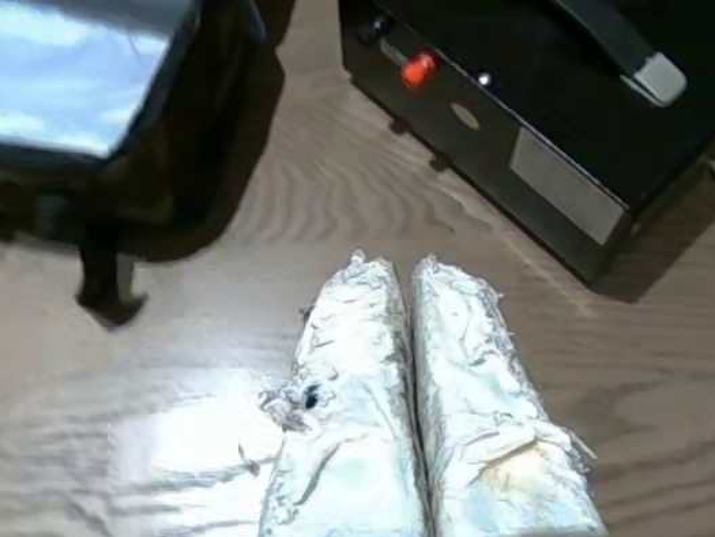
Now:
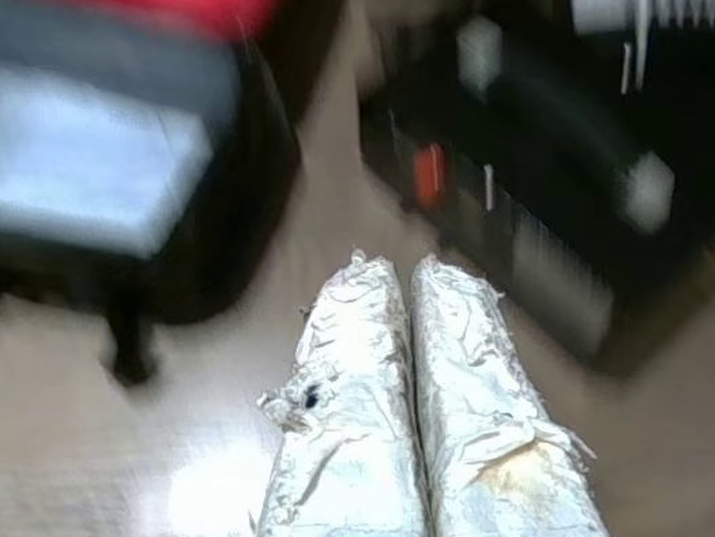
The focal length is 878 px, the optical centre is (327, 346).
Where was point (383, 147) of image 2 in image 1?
[367, 59]
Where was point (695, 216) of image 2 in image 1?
[708, 115]
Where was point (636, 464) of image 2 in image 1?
[647, 387]
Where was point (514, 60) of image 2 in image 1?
out of view
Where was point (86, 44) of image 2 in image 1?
out of view
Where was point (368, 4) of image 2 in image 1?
out of view
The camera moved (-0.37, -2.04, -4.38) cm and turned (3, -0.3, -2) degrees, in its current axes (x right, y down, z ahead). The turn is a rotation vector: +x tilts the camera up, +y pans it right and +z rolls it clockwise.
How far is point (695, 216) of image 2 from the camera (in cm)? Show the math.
Match in image 1: (708, 115)
Lens distortion: small
With the camera's turn undone = (708, 115) rotated by (-3, 0.3, 2) degrees = (716, 176)
Disparity in y = 176 − 216 = -40 px
Pixels from centre = 176 − 346 = -170 px
Depth = (focal length × move down − pixels from centre × move ahead) / disparity = (878 × (-2.04) − (-170) × (-4.38)) / (-40) = (-1791.12 − 744.6) / (-40) = -2535.72 / (-40) = 63.4 cm
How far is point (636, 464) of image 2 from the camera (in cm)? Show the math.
Match in image 1: (647, 387)
Lens distortion: small
With the camera's turn undone = (647, 387) rotated by (-3, 0.3, 2) degrees = (651, 445)
Disparity in y = 445 − 464 = -19 px
Pixels from centre = 445 − 346 = 99 px
Depth = (focal length × move down − pixels from centre × move ahead) / disparity = (878 × (-2.04) − 99 × (-4.38)) / (-19) = (-1791.12 − (-433.62)) / (-19) = -1357.5 / (-19) = 71.4 cm
